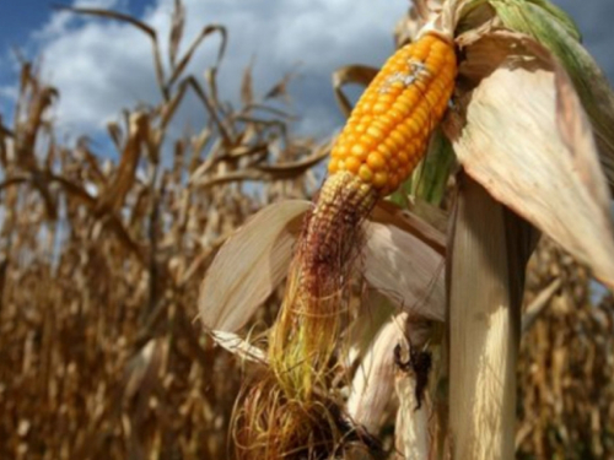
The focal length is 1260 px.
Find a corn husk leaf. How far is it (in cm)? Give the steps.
Position in the image: (249, 266)
Endpoints: (206, 328), (296, 200)
Span in the image = √((296 − 206)² + (328 − 200)²) = 156 px
True span ≈ 10.6 cm
Depth = focal length × true span / span in the image = 1260 × 10.6 / 156 = 85.6 cm
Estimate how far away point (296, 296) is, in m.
0.780
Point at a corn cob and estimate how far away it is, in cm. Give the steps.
Position in the image: (397, 114)
Endpoints: (359, 177), (443, 38)
Span in the image = √((443 − 359)² + (177 − 38)²) = 162 px
True span ≈ 10.2 cm
Depth = focal length × true span / span in the image = 1260 × 10.2 / 162 = 79.3 cm
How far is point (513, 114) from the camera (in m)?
0.767
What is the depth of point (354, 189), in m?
0.767
